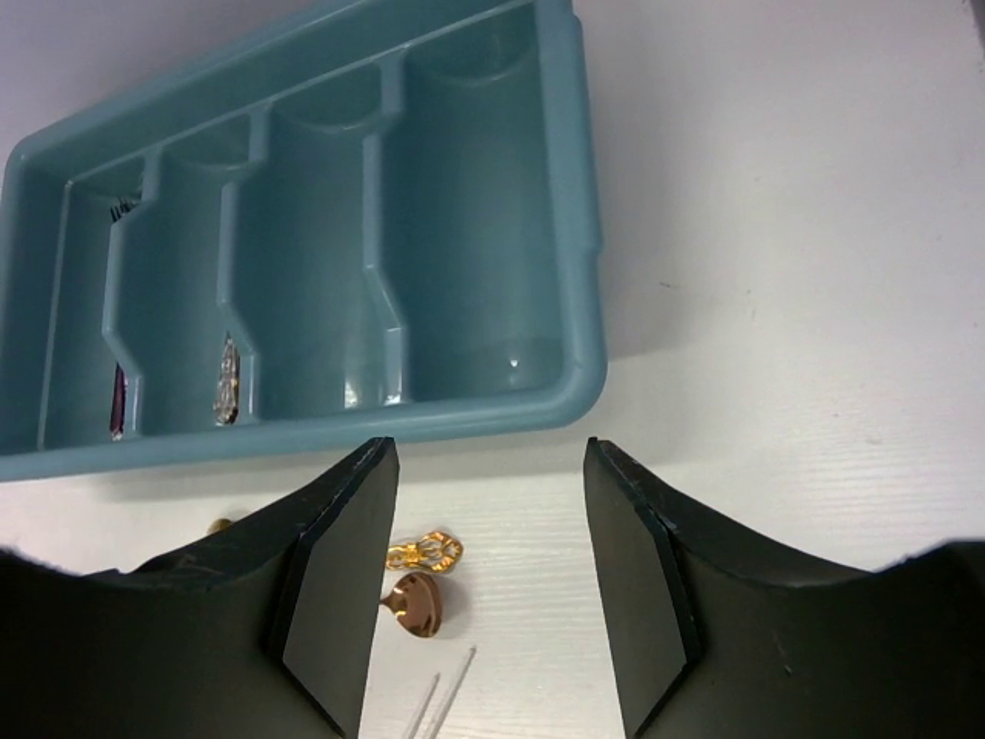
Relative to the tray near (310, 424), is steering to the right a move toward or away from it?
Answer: away from
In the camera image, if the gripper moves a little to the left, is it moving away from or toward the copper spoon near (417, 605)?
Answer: toward
